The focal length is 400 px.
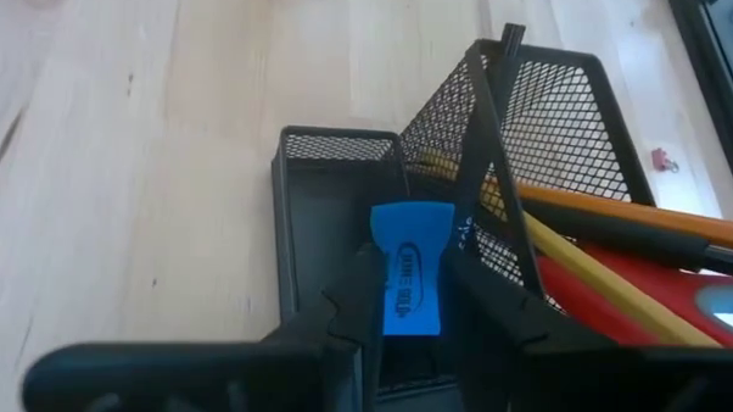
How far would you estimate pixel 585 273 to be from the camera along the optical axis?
101 mm

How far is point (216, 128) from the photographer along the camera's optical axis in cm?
18.6

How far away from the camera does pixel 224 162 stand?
18.2 cm

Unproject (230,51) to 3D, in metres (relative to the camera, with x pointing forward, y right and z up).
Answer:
(0.201, -0.070, 0.079)

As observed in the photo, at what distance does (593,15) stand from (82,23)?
371 mm

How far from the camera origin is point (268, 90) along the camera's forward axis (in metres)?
0.202

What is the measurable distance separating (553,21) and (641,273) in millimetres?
276

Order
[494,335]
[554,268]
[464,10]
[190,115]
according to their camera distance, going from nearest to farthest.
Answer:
[494,335]
[554,268]
[190,115]
[464,10]

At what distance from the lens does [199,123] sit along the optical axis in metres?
0.184

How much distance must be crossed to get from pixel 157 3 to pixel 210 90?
0.178ft

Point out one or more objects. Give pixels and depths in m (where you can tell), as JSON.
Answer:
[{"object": "black mesh organizer", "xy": [340, 191]}, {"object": "dark pen", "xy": [634, 232], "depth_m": 0.108}]

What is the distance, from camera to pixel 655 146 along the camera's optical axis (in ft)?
1.010

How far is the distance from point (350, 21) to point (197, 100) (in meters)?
0.106

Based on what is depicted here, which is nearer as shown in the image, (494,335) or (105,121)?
(494,335)

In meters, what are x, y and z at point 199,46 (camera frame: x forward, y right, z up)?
(0.195, -0.084, 0.080)

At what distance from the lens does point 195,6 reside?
0.201 metres

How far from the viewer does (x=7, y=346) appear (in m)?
0.135

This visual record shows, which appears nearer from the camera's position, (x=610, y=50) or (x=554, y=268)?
(x=554, y=268)
